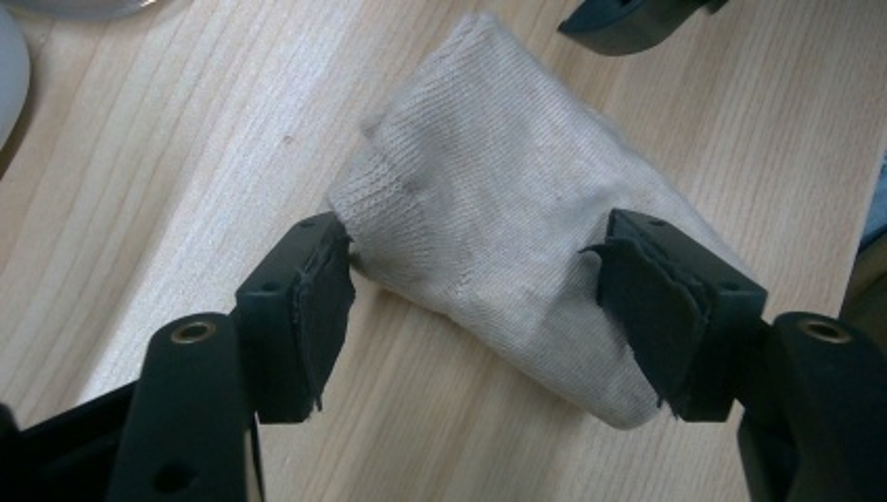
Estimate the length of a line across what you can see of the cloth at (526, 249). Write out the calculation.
Actual size ≈ 4.9 cm
Opposite edges: (459, 323), (624, 143)
Size in the image = sqrt((624 - 459)^2 + (323 - 143)^2) = 244 px
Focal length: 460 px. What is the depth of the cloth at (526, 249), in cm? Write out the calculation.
Distance from the camera = focal length * actual size / size in the image = 460 * 4.9 / 244 = 9.2 cm
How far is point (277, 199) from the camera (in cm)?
12.3
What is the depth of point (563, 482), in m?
0.115
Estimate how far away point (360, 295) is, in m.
0.120
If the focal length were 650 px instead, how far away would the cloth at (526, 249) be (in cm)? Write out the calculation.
Distance from the camera = focal length * actual size / size in the image = 650 * 4.9 / 244 = 13.1 cm
